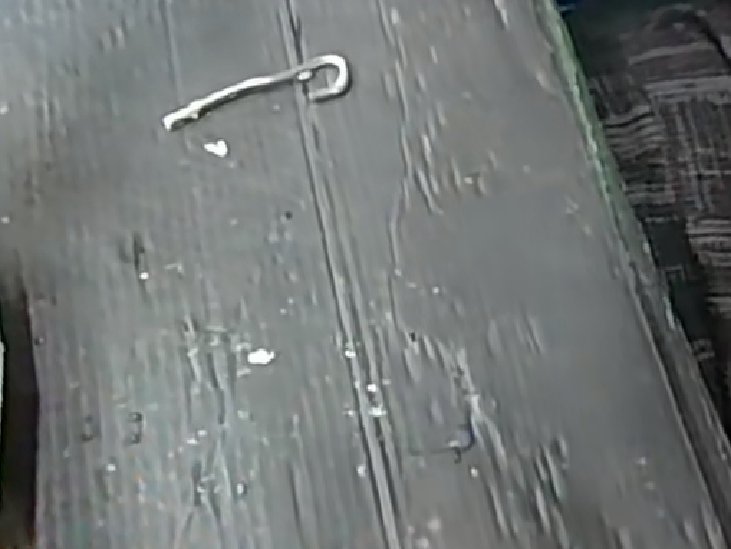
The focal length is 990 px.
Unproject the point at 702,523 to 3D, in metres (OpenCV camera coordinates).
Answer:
(0.069, 0.051, 0.203)

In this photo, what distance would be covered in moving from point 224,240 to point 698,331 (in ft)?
0.714

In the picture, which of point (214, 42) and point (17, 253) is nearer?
point (17, 253)

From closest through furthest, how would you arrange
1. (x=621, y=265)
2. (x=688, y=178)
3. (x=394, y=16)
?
(x=621, y=265), (x=394, y=16), (x=688, y=178)

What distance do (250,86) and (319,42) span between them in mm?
24

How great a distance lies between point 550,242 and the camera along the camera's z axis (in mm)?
232

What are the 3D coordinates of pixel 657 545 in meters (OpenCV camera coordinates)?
(0.059, 0.055, 0.200)

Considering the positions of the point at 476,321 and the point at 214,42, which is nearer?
the point at 476,321

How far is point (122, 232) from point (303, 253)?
0.139 feet

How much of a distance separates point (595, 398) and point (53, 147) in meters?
0.140

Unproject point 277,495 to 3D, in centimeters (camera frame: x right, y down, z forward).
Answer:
(-1.8, 4.5, 20.2)

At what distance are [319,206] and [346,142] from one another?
0.019 meters

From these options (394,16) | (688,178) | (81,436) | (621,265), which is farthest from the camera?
(688,178)

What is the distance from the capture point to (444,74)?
0.253 meters

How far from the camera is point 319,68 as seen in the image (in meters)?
0.250

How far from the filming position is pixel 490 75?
25.3 cm

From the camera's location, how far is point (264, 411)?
210 mm

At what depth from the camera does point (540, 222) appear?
23.5 cm

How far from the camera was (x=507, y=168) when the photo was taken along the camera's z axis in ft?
0.789

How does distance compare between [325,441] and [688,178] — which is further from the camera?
[688,178]

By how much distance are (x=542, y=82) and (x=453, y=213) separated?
0.153 feet

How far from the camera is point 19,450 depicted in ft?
0.670

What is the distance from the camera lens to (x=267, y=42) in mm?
254
